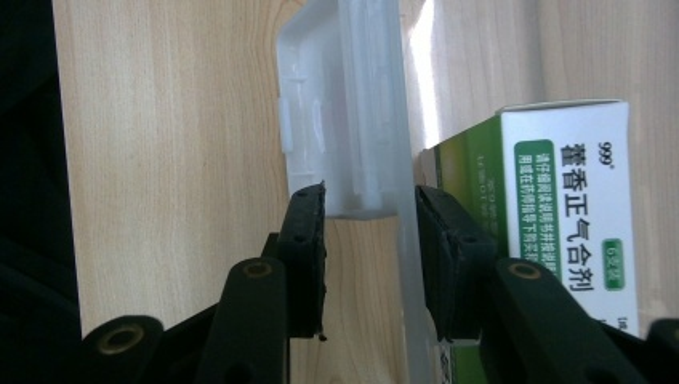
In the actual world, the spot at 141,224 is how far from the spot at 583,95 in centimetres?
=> 23.1 cm
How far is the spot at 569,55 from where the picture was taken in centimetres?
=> 16.9 cm
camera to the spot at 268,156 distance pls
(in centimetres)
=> 17.6 cm
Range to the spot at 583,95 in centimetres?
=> 16.9 cm
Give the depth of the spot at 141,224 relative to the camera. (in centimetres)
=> 17.9 cm
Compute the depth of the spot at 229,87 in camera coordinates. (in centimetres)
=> 17.7 cm
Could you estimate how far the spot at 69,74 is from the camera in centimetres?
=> 18.0 cm
